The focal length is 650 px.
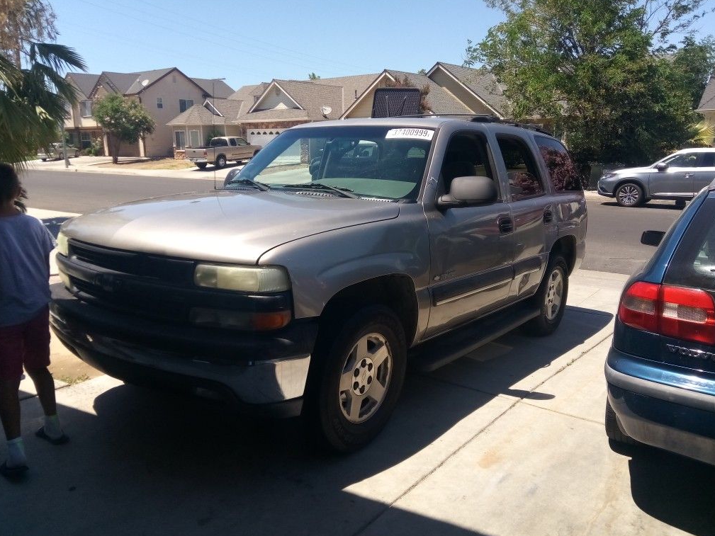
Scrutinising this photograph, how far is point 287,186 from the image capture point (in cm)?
456

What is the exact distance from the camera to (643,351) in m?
3.08

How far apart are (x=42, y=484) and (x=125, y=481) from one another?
1.36ft

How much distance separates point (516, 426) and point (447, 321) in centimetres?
81

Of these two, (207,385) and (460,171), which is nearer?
(207,385)

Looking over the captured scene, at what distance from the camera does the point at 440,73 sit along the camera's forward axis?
121 ft

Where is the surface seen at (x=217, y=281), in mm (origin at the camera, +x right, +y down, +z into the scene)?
(-664, 64, 3109)

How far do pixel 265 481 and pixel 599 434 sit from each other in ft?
6.92

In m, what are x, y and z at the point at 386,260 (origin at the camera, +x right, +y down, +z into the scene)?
(0.16, -0.04, 3.69)

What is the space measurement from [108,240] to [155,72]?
55568 mm

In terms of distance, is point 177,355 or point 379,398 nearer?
point 177,355

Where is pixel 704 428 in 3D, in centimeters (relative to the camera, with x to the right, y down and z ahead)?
(150, 69, 281)

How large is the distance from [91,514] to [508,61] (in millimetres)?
24088

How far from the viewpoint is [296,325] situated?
3.17 metres

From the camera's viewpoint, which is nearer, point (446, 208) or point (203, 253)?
point (203, 253)

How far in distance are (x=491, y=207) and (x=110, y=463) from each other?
3.02m

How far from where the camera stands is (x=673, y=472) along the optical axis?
12.0 ft

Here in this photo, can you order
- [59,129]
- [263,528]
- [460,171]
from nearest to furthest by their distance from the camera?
[263,528]
[460,171]
[59,129]

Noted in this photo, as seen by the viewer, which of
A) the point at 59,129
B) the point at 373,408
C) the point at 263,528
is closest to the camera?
the point at 263,528

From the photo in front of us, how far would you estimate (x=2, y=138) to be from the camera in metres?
8.92

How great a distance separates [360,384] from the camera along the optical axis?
12.2ft

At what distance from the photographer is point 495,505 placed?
3.30 metres

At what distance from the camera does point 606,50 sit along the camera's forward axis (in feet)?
74.5
